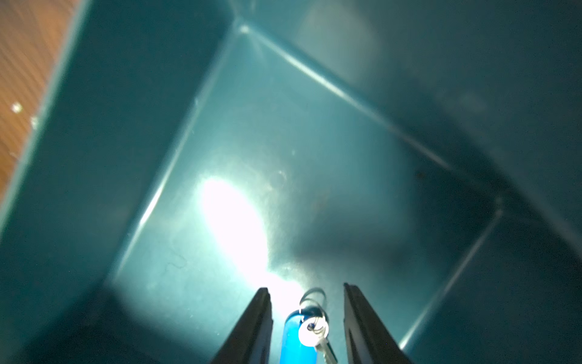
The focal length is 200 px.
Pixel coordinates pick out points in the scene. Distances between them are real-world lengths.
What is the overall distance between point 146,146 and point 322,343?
147 mm

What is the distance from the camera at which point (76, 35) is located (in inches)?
2.31

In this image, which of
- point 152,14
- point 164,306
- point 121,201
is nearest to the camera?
point 152,14

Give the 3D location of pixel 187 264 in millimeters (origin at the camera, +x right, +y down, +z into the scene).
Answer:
(-66, 47, 125)

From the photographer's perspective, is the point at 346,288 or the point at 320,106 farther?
the point at 320,106

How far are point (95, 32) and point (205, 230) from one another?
94mm

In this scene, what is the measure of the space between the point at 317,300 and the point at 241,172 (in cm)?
9.0

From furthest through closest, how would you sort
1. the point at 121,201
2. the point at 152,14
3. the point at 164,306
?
the point at 164,306
the point at 121,201
the point at 152,14

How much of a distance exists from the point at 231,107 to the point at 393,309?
0.16m

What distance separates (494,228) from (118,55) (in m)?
0.21

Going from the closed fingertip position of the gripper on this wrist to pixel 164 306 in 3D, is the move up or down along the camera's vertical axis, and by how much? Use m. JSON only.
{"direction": "down", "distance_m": 0.021}

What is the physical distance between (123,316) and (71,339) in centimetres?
2.5

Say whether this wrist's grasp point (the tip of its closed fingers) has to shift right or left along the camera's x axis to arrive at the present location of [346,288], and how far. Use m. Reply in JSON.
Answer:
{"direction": "right", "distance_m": 0.022}

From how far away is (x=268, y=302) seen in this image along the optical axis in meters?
0.09

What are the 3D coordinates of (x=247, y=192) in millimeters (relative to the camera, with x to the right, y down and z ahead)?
(-28, 6, 122)

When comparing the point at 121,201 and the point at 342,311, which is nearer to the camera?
the point at 121,201

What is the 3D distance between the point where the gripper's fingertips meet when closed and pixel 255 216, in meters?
0.05

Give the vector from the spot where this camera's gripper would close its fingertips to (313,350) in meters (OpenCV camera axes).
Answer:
(0.012, 0.049, 0.034)

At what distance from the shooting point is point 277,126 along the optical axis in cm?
11.8

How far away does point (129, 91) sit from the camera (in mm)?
79

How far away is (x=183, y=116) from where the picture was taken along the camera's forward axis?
0.368 feet

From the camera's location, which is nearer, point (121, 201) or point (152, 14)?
point (152, 14)

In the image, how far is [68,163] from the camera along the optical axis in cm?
7.4

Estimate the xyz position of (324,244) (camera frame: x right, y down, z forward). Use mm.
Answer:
(19, 36, 129)

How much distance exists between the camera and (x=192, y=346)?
127 millimetres

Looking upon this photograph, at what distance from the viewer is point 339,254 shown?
0.13m

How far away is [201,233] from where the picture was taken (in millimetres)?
124
